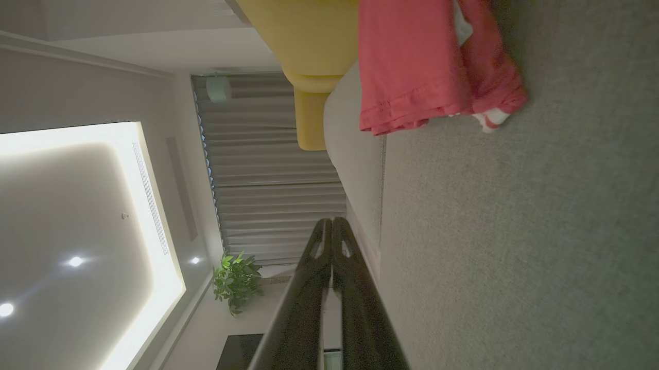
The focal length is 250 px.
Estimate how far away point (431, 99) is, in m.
0.16
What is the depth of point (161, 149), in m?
3.12
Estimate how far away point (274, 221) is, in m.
4.11
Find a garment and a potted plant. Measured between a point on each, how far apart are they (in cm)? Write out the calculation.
Garment: pixel (429, 77), depth ≈ 15.5 cm
Potted plant: pixel (237, 276), depth ≈ 338.2 cm
Offset in the image plane ≈ 166.7 cm
Depth offset = 338.2 − 15.5 = 322.7 cm
Distance = √(offset in the image plane² + depth offset²) = √(166.7² + 322.7²) = 363.2 cm
